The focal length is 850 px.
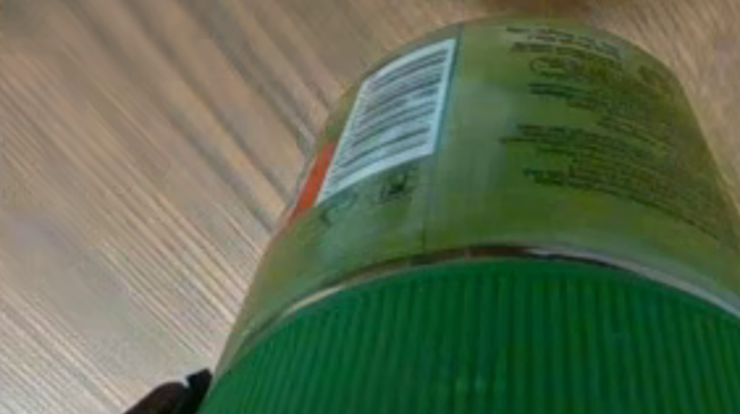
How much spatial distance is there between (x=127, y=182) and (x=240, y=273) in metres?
0.034

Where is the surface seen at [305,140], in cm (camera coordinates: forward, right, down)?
(19.7, -1.4, -1.5)

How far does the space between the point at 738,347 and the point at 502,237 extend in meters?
0.022

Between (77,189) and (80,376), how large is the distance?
0.053 metres

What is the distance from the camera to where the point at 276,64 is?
0.190m

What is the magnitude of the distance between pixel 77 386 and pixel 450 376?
0.640 feet

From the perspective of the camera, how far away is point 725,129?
182 millimetres

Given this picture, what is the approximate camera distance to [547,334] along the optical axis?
6.4cm

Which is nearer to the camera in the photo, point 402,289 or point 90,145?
point 402,289

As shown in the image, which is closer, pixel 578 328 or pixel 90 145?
pixel 578 328

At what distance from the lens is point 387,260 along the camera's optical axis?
7.5cm

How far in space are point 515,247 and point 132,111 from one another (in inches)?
5.74

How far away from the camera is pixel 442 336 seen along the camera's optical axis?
0.215 feet

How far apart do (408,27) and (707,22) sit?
0.065m

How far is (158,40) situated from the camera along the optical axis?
191 millimetres

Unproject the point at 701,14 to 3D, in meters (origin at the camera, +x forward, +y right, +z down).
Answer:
(0.172, 0.071, -0.041)

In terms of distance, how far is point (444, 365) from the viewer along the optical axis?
63 millimetres

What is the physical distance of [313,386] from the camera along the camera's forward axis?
0.221 ft

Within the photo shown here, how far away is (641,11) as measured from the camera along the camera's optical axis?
173 mm

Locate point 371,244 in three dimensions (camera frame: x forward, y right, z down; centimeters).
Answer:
(7.8, 0.0, 0.3)

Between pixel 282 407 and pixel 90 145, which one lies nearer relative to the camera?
pixel 282 407
